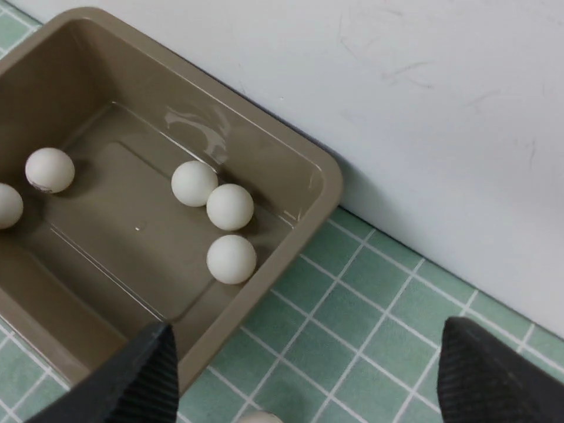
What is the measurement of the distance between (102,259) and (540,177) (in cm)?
34.2

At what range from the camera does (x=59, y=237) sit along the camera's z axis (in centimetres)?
46.4

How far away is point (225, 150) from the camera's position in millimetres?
453

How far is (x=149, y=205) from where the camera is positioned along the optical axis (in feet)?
1.551

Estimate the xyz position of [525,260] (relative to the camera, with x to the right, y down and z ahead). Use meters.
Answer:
(0.157, 0.032, 0.342)

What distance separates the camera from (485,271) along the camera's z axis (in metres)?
0.389

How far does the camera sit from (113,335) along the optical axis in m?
0.421

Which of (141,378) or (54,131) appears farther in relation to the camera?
(54,131)

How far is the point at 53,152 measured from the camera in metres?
0.468

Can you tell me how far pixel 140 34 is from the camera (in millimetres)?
429

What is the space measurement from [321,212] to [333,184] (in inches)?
0.92

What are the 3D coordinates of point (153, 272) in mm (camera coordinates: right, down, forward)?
(-107, 51, 444)

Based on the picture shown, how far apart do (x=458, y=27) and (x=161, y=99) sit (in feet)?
0.969

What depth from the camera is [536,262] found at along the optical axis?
33.6 cm

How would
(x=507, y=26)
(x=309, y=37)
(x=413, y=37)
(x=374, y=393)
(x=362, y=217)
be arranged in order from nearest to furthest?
(x=507, y=26), (x=413, y=37), (x=309, y=37), (x=374, y=393), (x=362, y=217)

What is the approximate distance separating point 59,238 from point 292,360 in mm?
226

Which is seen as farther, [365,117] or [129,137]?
[129,137]

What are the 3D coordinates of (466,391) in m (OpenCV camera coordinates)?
(0.035, 0.034, 0.100)

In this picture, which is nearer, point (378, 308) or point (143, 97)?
point (378, 308)

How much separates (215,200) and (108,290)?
4.56 inches

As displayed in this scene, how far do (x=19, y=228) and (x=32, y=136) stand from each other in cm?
8.3

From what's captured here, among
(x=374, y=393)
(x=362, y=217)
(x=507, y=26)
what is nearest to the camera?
(x=507, y=26)

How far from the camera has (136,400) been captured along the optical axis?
0.094 meters
